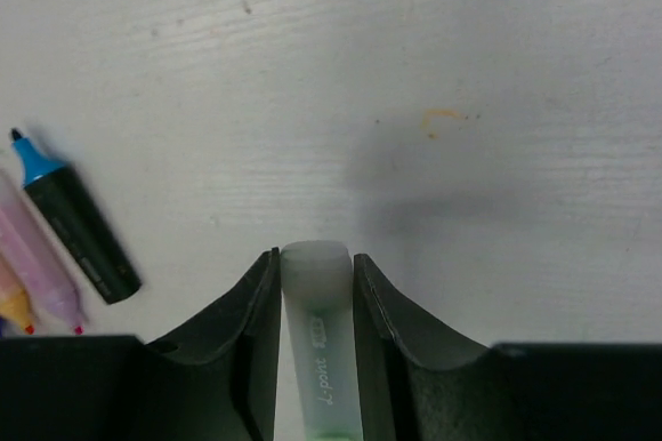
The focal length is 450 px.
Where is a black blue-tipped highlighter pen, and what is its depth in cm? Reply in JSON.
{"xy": [55, 190], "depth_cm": 21.4}
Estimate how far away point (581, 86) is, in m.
0.14
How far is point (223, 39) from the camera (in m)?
0.17
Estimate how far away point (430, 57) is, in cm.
15.3
